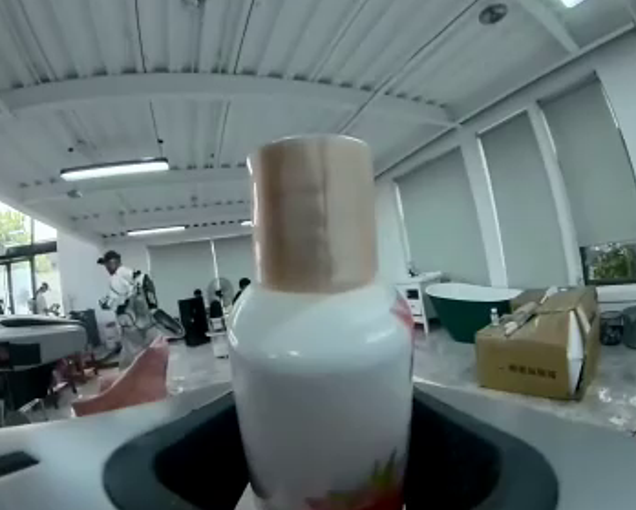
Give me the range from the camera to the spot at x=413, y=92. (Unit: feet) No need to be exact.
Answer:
9 feet
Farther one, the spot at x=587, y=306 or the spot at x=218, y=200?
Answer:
The spot at x=218, y=200
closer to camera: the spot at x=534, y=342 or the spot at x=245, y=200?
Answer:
The spot at x=534, y=342
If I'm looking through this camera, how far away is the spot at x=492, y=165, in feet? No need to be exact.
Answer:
10 feet
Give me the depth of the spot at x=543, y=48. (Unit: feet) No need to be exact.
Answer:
6 feet
